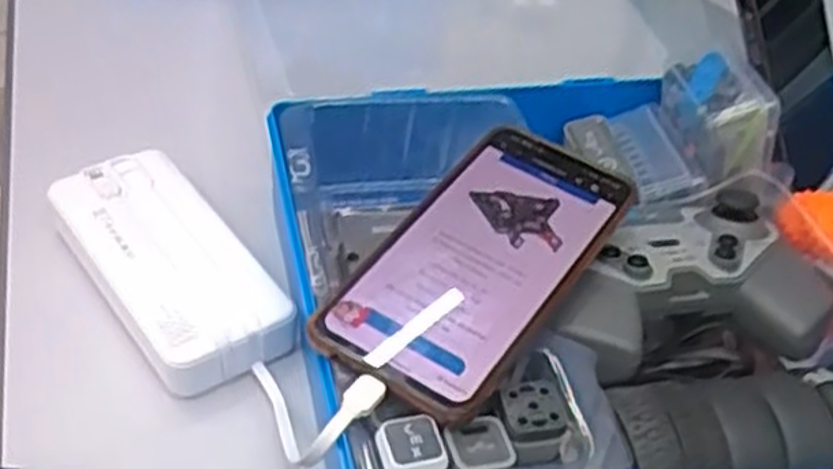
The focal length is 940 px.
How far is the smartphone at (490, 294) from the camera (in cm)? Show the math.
Edge pixels: (558, 145), (380, 381)
Physical size across the line of sight ≈ 12.5 cm
Size in the image = √((558 - 380)² + (381 - 145)²) = 296 px
Depth = focal length × physical size / size in the image = 940 × 12.5 / 296 = 39.7 cm
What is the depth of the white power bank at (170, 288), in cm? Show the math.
Edge pixels: (98, 162), (244, 373)
Physical size across the line of sight ≈ 12.7 cm
Size in the image = √((244 - 98)² + (373 - 162)²) = 257 px
Depth = focal length × physical size / size in the image = 940 × 12.7 / 257 = 46.5 cm
